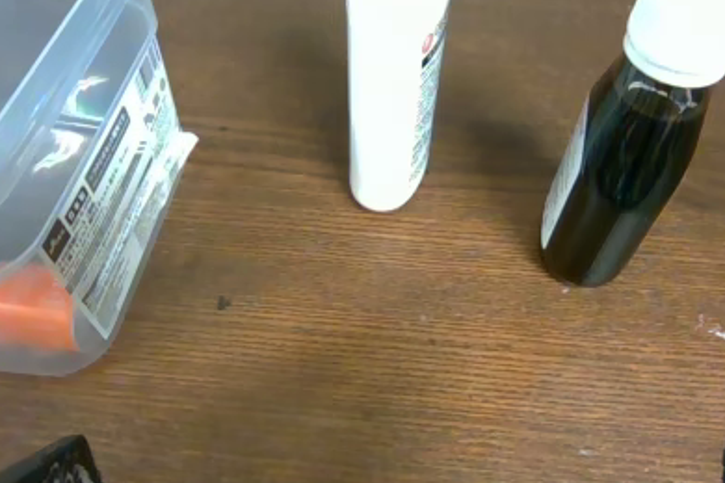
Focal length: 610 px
[request] From the camera's view, to catch the white cap at (696, 21) before it topples sideways into the white bottle at (398, 54), put the support on its right or left side?
Options: right | left
[reply] left
[request] Suppose a toss meant for the white cap at (696, 21) hit the white bottle at (398, 54) instead. Did it go wide to the right or left of the target, as seen by the camera?
Options: left | right
[reply] left
